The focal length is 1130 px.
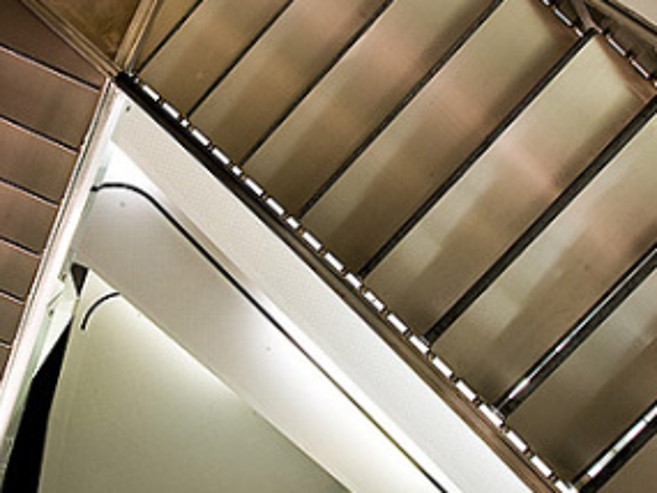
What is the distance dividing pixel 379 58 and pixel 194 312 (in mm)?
4862

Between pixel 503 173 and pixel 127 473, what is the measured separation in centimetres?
918

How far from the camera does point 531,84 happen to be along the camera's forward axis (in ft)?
13.9

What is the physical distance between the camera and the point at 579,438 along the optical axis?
3.95 meters

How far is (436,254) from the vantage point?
13.6 feet

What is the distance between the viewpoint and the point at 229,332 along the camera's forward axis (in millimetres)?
8937

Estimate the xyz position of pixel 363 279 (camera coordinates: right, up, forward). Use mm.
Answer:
(115, -114, 4083)

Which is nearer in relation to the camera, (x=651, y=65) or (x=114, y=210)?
(x=651, y=65)

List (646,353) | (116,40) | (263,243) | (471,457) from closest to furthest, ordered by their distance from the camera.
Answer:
(646,353), (116,40), (263,243), (471,457)

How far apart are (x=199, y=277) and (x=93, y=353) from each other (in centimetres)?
394

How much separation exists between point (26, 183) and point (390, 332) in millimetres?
2147

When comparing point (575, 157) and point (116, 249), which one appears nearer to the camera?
point (575, 157)

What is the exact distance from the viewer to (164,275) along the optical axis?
872cm

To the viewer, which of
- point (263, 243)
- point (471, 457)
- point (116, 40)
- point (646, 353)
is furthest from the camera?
point (471, 457)

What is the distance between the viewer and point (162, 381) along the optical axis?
12409 mm

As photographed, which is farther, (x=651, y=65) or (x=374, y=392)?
(x=374, y=392)

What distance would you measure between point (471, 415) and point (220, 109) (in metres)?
1.61

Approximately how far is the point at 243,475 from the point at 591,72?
29.9 feet

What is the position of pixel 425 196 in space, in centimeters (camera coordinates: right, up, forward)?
(35, 19, 427)

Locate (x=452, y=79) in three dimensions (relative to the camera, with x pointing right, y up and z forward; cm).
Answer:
(45, 62, 424)

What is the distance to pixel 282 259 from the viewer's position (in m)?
6.91

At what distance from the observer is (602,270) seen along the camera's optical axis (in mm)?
4007

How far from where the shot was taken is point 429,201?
4093mm
